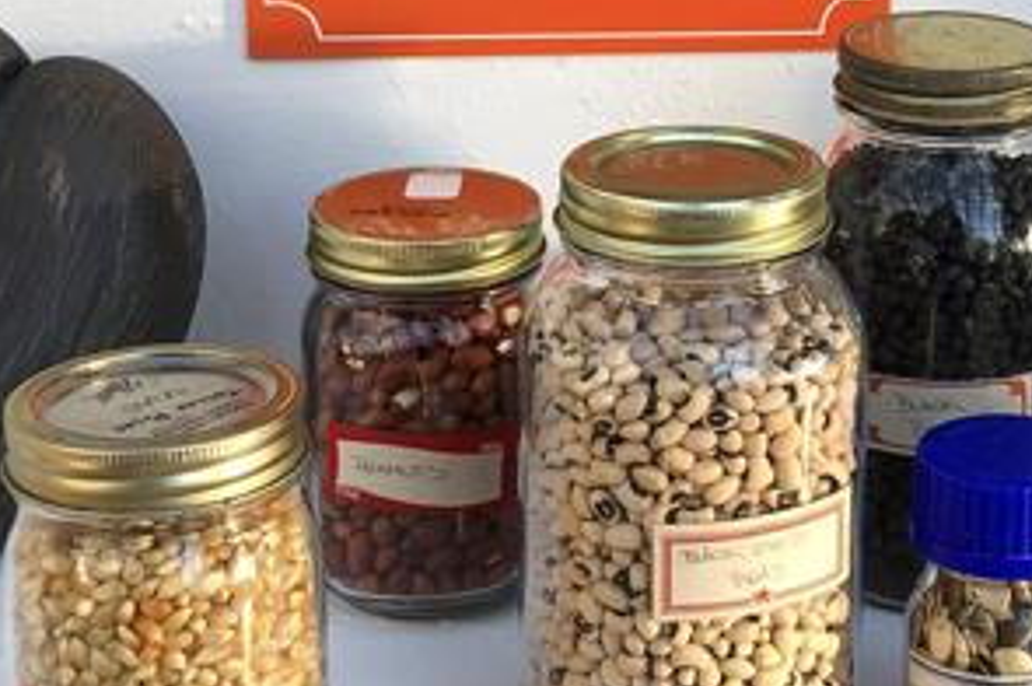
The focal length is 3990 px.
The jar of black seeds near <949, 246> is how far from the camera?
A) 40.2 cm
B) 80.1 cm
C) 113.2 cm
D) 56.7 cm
C)
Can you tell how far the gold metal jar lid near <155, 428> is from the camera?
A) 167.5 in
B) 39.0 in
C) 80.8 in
B)
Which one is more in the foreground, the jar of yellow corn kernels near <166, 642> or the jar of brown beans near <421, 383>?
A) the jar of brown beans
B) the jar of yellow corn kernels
B)
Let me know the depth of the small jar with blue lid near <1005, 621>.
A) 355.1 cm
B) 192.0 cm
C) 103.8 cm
C)
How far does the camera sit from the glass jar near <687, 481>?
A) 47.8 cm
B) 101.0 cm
B)
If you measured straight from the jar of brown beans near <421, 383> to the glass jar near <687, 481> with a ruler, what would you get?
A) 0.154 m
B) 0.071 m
A)
